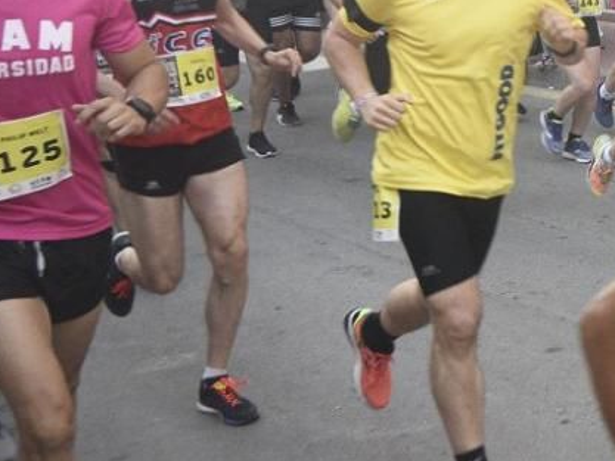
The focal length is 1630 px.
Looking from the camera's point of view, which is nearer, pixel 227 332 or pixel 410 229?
pixel 410 229

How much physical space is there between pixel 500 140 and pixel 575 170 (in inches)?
183

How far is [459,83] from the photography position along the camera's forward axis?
460cm

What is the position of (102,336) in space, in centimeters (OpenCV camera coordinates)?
(-87, 45, 688)

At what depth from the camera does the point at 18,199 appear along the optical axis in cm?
387

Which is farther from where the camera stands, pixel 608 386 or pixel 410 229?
pixel 410 229

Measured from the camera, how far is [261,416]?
18.6ft

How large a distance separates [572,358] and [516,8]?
1734mm

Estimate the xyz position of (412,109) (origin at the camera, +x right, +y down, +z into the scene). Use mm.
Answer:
(296, -343, 4651)

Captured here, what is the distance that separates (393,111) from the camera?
461 centimetres

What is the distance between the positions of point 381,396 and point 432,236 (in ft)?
2.73

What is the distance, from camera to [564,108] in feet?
30.8

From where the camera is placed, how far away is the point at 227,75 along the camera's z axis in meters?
8.05

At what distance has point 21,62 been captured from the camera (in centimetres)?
382

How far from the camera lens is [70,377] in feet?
13.8

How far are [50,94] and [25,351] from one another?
0.63 meters

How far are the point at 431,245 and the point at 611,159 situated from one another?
11.7 feet

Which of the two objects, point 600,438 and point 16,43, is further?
point 600,438

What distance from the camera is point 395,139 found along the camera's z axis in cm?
468

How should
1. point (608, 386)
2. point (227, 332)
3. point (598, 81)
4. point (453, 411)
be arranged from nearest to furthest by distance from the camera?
1. point (608, 386)
2. point (453, 411)
3. point (227, 332)
4. point (598, 81)

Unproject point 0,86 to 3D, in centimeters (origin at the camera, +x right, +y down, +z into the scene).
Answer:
(-72, -34, 382)

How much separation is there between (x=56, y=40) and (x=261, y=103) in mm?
6660

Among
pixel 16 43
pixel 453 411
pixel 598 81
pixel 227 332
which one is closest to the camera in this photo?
pixel 16 43
